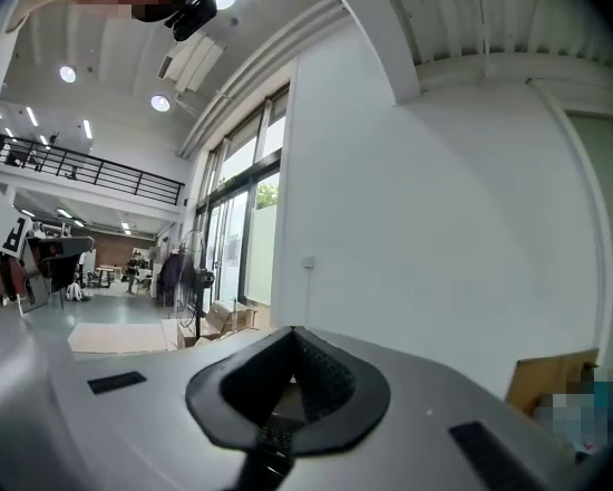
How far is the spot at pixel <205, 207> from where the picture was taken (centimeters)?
Roughly 365.5 cm
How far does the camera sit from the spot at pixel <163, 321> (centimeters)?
Roughly 229.4 cm
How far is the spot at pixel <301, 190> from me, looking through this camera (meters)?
Roughly 1.443 m
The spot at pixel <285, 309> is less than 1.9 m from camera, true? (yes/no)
Yes
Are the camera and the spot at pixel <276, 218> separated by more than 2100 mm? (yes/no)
No
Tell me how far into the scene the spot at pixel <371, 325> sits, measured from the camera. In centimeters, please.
Roughly 94.0 cm
